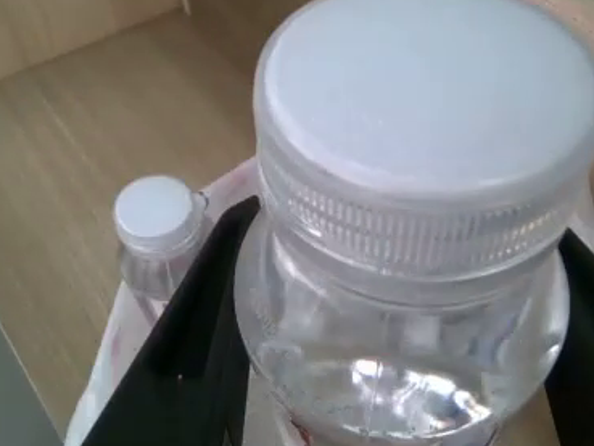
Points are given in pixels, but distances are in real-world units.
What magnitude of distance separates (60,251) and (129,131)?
0.450ft

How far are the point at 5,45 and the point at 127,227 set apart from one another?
423 millimetres

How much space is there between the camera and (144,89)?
55.4cm

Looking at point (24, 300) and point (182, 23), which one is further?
point (182, 23)

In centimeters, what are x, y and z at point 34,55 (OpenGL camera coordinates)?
(-27.3, 17.5, -57.8)

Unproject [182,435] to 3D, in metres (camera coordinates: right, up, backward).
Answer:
(-0.016, -0.029, -0.072)

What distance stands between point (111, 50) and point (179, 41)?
7.2cm

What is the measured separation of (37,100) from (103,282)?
0.756ft

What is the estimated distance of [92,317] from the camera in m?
0.42

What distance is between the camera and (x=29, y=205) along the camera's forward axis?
486 mm

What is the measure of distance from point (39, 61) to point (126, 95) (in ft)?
0.37

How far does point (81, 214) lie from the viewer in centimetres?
47.8

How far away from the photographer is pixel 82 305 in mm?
432

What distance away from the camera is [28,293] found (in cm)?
44.0

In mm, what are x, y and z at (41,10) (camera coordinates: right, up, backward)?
(-254, 212, -551)

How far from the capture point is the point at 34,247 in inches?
18.24

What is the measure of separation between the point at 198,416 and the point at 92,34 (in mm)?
607

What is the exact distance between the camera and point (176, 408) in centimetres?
7.6

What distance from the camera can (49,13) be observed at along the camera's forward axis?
0.56 m
